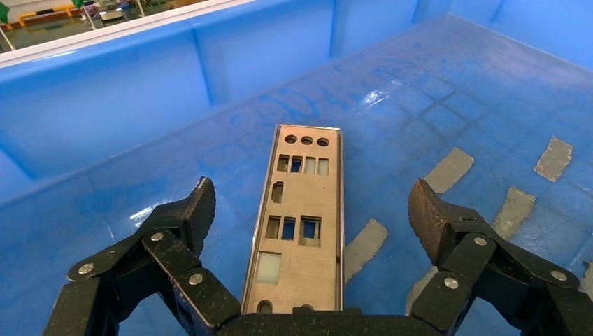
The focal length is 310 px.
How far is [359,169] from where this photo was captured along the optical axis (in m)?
0.209

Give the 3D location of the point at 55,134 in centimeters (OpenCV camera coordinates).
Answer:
(-14.6, -2.2, 18.2)

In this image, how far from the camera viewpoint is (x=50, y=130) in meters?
0.179

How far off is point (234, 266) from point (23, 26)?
279.7 cm

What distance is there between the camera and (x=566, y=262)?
0.167 m

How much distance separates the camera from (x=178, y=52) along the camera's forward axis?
197 millimetres

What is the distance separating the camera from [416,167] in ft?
0.691

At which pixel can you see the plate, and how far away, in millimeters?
(301, 218), 169 millimeters

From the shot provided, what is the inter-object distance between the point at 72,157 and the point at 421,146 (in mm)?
240

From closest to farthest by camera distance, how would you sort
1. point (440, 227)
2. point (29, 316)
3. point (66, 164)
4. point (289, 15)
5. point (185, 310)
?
point (185, 310) < point (440, 227) < point (29, 316) < point (66, 164) < point (289, 15)

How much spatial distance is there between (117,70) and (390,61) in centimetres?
23.5

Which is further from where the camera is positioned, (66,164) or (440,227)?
(66,164)

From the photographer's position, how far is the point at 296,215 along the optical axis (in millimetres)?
169

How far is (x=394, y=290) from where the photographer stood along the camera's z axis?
0.157m

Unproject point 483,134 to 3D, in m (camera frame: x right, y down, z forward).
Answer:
(0.144, -0.029, 0.233)

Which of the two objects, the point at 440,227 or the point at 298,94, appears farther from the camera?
the point at 298,94

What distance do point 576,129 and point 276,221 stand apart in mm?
247

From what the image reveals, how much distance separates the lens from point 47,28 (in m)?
2.031
